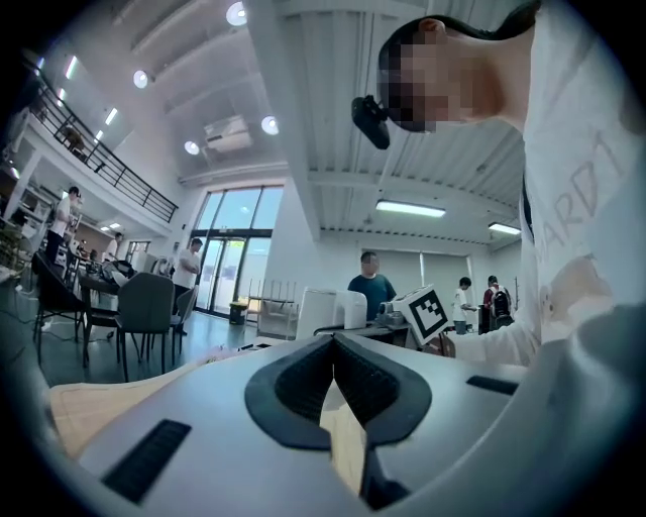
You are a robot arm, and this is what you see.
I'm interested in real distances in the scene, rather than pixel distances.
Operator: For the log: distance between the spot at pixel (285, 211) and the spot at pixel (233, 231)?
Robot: The spot at pixel (285, 211) and the spot at pixel (233, 231) are 176 centimeters apart.
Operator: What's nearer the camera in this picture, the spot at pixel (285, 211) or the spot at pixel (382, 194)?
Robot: Of the spot at pixel (382, 194) and the spot at pixel (285, 211), the one nearer the lens is the spot at pixel (382, 194).
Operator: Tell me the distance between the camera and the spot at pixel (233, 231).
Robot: The camera sees the spot at pixel (233, 231) at a depth of 416 centimeters.
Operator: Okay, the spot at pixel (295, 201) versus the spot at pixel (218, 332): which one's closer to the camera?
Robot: The spot at pixel (295, 201) and the spot at pixel (218, 332) differ in depth, and the closer of them is the spot at pixel (218, 332).
